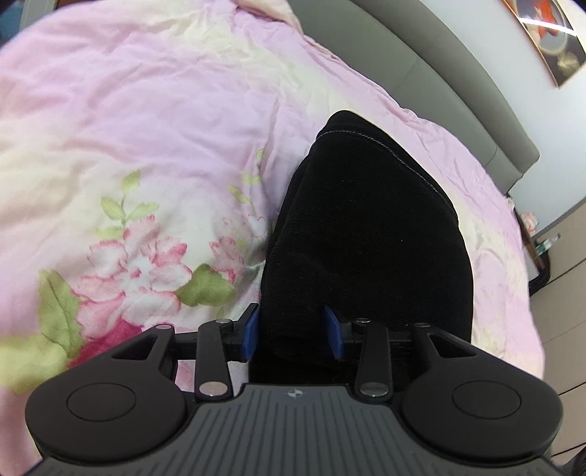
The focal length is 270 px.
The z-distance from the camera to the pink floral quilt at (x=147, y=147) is 8.4 inches.
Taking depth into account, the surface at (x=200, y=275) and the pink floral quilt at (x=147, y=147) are 5.2 inches apart.
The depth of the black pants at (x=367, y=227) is 7.7 inches.
